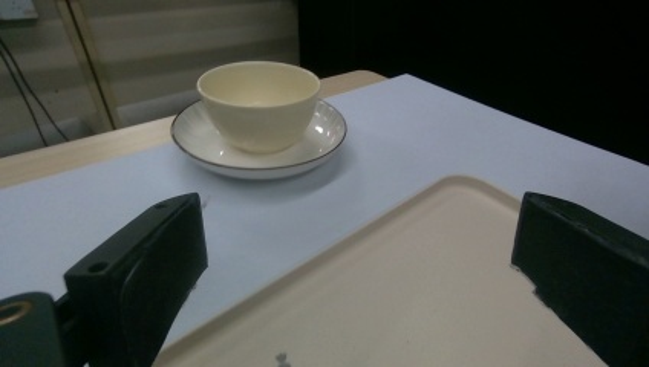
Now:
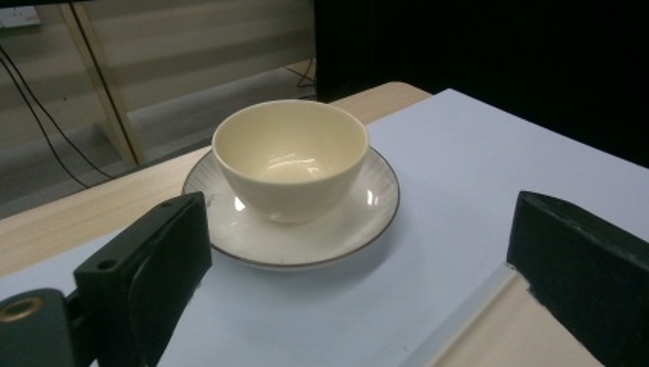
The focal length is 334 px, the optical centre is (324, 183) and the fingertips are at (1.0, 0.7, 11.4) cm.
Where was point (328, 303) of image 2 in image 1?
[285, 203]
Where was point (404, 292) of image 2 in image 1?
[346, 199]
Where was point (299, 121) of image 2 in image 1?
[268, 77]
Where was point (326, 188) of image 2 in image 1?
[285, 116]
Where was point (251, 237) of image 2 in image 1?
[227, 161]
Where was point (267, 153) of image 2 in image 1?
[240, 100]
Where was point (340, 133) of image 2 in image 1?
[299, 83]
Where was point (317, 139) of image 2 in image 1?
[281, 89]
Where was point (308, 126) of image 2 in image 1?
[276, 81]
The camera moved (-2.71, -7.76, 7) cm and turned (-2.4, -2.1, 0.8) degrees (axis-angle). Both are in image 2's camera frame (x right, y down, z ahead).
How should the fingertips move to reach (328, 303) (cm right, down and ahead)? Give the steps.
Same point in image 1: (285, 203)
Lens distortion: small
Corrected for the turn = (285, 203) rotated by (2.4, 2.1, -0.8) degrees = (298, 189)
Disparity in y = 189 - 303 = -114 px
Pixels from centre = 189 - 183 = 6 px
Depth = (focal length * move down - pixels from centre * move ahead) / disparity = (334 * (-7.76) - 6 * 7) / (-114) = (-2591.84 - 42) / (-114) = -2633.84 / (-114) = 23.1 cm
Right of the camera = (x - centre x) * depth / focal length = (328 - 324) * 23.1 / 334 = 0.3 cm
Down from the camera = (y - centre y) * depth / focal length = (303 - 183) * 23.1 / 334 = 8.3 cm
From the fingertips = (right, down, depth) - fingertips = (0.3, 8.3, 23.1) - (1.0, 0.7, 11.4) = (-0.7, 7.6, 11.7) cm
Is that point where the fingertips would close? no
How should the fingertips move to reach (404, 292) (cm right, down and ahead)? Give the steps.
Same point in image 1: (346, 199)
Lens distortion: small
Corrected for the turn = (346, 199) rotated by (2.4, 2.1, -0.8) degrees = (358, 185)
Disparity in y = 185 - 292 = -107 px
Pixels from centre = 185 - 183 = 2 px
Depth = (focal length * move down - pixels from centre * move ahead) / disparity = (334 * (-7.76) - 2 * 7) / (-107) = (-2591.84 - 14) / (-107) = -2605.84 / (-107) = 24.4 cm
Right of the camera = (x - centre x) * depth / focal length = (404 - 324) * 24.4 / 334 = 5.8 cm
Down from the camera = (y - centre y) * depth / focal length = (292 - 183) * 24.4 / 334 = 8.0 cm
From the fingertips = (right, down, depth) - fingertips = (5.8, 8.0, 24.4) - (1.0, 0.7, 11.4) = (4.8, 7.3, 13.0) cm
Is that point where the fingertips would close? no
